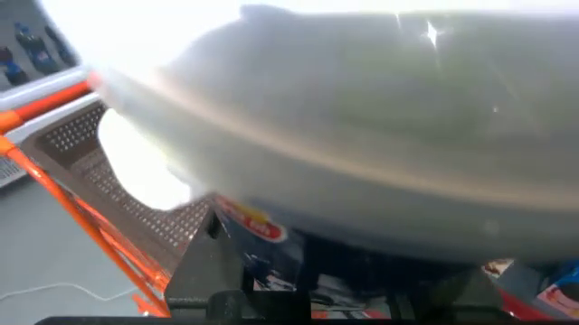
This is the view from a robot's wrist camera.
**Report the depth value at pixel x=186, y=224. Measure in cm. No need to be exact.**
About 48 cm.

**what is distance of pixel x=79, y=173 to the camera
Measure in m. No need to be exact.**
About 0.55 m.

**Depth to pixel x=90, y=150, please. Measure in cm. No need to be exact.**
About 59 cm.

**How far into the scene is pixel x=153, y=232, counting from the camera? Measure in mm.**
About 470 mm.

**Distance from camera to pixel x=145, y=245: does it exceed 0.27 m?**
Yes.

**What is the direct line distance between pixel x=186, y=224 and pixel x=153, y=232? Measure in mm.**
About 51 mm.

